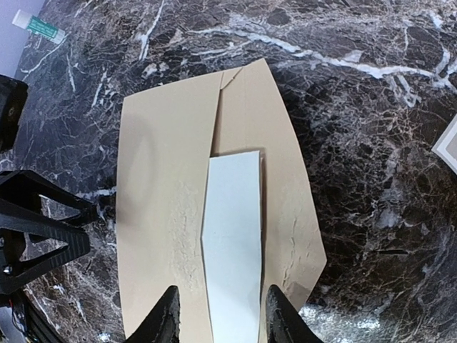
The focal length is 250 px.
> To carry something from the small white-and-green tube at column 33, row 28 over to the envelope at column 178, row 124, which direction in the camera image does the arm travel, right or left?
Right.
> If I poke the right side of the envelope at column 178, row 124, as seen in the image, does it move closer to the small white-and-green tube at column 33, row 28?
Yes.
